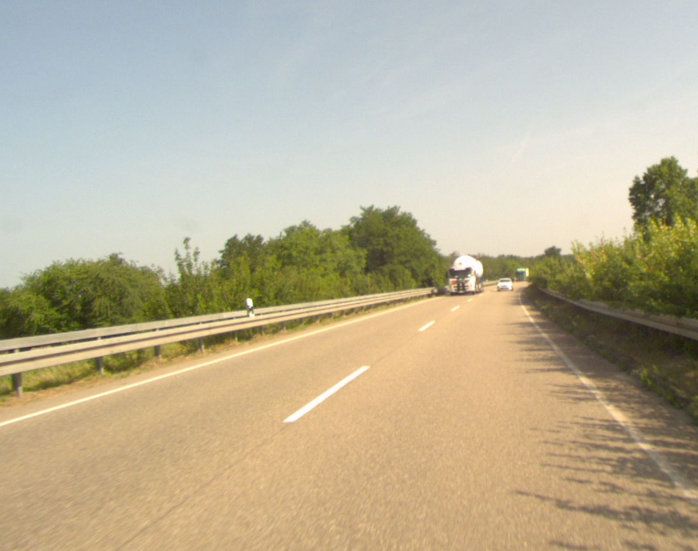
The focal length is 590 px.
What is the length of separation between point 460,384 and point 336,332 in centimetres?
1162

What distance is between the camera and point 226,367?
44.1 feet

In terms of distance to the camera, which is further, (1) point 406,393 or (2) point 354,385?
(2) point 354,385

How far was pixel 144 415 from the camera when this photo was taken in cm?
882

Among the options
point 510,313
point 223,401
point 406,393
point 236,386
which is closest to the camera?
point 406,393

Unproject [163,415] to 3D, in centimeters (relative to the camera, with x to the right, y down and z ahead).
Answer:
(-236, 188, 867)

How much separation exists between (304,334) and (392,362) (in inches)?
346

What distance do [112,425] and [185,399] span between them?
1.63 meters

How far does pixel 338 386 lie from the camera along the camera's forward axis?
9859 millimetres

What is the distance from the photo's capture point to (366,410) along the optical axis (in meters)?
7.84

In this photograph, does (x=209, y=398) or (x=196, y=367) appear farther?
(x=196, y=367)

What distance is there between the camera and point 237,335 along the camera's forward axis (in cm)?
1869

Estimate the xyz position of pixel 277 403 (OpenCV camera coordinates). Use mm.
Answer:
(-926, 1830, 8934)

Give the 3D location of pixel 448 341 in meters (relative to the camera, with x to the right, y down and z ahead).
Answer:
(2.72, 1.77, 15.68)

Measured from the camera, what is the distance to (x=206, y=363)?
46.8 ft

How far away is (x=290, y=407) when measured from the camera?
8467 millimetres

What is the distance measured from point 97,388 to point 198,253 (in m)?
11.7

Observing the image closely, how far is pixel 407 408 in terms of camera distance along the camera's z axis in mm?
7752

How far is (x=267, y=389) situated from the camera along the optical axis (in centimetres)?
1004

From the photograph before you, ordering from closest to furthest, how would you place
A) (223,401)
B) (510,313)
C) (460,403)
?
1. (460,403)
2. (223,401)
3. (510,313)

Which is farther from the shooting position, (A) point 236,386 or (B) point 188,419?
(A) point 236,386

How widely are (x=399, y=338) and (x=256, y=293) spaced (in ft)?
27.1

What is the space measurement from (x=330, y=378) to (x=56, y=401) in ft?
15.2
